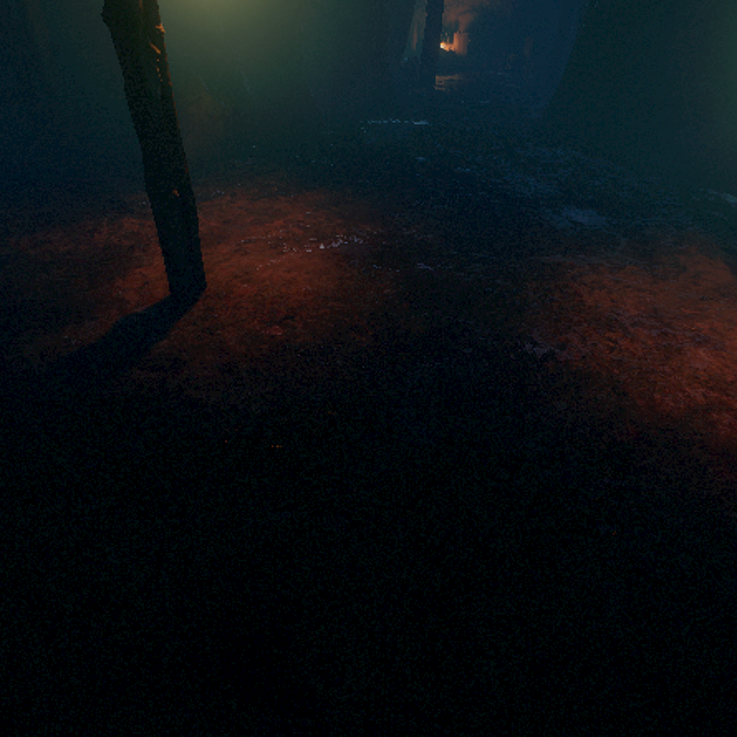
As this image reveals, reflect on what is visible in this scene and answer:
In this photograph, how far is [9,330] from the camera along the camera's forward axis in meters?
6.63

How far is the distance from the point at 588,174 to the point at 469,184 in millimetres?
3351

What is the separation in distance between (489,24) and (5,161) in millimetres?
18378

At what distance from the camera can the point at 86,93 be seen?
1129 centimetres

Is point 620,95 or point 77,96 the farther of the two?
point 620,95

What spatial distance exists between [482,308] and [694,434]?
3.09 meters

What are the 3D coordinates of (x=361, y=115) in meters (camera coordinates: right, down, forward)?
(-0.15, -6.94, 15.61)

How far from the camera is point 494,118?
16.3 m

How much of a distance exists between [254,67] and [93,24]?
331cm

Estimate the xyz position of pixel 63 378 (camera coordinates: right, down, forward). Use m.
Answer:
(-3.33, 0.14, 5.93)

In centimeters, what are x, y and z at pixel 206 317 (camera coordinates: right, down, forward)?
(-211, -63, 710)

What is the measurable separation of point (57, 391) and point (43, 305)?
6.43ft

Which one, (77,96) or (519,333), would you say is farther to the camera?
(77,96)

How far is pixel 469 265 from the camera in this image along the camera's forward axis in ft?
28.4

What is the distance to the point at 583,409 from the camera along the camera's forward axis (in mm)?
6012

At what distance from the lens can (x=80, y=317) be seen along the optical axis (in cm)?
694

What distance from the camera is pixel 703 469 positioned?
5423 mm

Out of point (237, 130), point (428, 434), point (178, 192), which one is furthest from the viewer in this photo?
point (237, 130)

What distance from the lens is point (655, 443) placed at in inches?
224

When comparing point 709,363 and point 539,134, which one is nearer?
point 709,363

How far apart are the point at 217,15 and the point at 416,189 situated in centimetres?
601

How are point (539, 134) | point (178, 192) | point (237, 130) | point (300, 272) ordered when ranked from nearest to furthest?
point (178, 192) < point (300, 272) < point (237, 130) < point (539, 134)

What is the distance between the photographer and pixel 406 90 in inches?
734
